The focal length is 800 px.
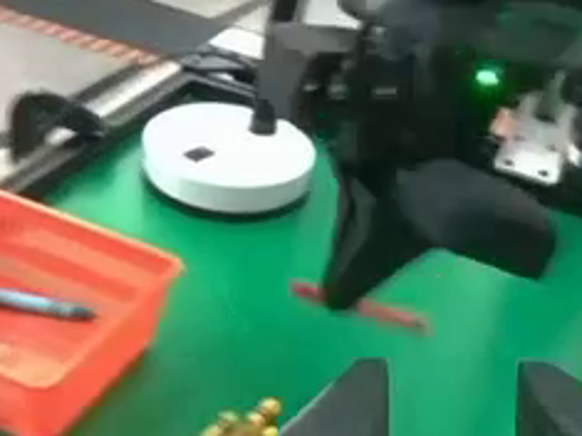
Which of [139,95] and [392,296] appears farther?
[139,95]

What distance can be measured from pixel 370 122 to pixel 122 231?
245mm

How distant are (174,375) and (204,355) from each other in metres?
0.022

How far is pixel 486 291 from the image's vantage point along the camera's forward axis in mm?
532

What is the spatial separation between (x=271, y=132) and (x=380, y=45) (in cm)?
29.9

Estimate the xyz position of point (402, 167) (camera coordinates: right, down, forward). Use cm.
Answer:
(5.0, -2.3, 35.7)

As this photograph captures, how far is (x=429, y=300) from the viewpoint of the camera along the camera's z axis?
0.518 m

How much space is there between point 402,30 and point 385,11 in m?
0.013

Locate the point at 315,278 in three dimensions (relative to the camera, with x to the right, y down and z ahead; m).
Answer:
(0.017, 0.040, 0.524)

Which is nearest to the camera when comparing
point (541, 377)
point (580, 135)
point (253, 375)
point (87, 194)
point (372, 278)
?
point (541, 377)

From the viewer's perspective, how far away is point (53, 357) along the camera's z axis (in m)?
0.437

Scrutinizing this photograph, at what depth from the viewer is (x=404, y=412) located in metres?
0.432

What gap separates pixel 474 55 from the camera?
1.109 feet

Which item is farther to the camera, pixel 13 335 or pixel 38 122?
pixel 38 122

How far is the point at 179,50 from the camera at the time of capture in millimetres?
2920

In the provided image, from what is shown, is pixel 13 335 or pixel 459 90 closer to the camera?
pixel 459 90

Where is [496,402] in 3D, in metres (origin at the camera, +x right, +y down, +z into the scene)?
(0.118, 0.105, 0.444)

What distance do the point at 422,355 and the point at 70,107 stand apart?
32.0cm

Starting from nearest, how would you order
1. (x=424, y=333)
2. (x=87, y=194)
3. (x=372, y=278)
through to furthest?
(x=372, y=278), (x=424, y=333), (x=87, y=194)

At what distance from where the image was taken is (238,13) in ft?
10.740

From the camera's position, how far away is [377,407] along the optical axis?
87 mm

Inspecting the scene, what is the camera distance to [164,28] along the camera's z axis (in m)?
3.054

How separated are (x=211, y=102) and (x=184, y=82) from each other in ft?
0.223
